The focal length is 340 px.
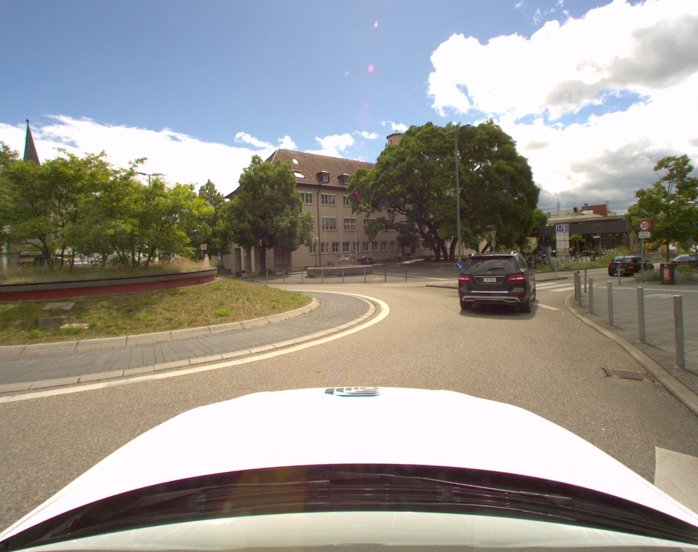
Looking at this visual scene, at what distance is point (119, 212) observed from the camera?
30.0 ft

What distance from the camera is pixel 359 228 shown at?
51.5m

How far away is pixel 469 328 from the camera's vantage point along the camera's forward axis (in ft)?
24.9

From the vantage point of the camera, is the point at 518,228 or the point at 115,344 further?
the point at 518,228

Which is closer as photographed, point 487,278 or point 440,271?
point 487,278

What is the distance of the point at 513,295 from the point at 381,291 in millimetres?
8640

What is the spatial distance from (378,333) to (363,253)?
44966mm

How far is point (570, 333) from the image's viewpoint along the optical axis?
6828 millimetres

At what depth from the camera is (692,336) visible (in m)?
6.03

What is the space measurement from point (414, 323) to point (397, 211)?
39.1m

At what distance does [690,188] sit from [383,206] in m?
32.1

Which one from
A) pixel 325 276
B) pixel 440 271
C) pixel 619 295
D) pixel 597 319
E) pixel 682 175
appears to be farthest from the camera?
pixel 682 175

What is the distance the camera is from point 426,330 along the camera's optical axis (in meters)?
7.41

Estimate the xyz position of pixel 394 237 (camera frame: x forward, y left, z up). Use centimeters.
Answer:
(5588, -753, 634)

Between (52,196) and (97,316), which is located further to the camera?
(52,196)

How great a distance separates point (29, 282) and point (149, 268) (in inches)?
103

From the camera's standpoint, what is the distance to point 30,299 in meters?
7.82

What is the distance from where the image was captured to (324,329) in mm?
7714

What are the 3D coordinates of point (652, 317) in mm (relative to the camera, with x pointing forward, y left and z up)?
(7887, -7028, -937)

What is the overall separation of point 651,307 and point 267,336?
1015 centimetres

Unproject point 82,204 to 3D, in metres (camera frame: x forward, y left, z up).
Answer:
(9.48, 7.64, 2.04)

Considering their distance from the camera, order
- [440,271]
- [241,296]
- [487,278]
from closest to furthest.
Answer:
[487,278] → [241,296] → [440,271]

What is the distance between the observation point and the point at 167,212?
30.6 feet
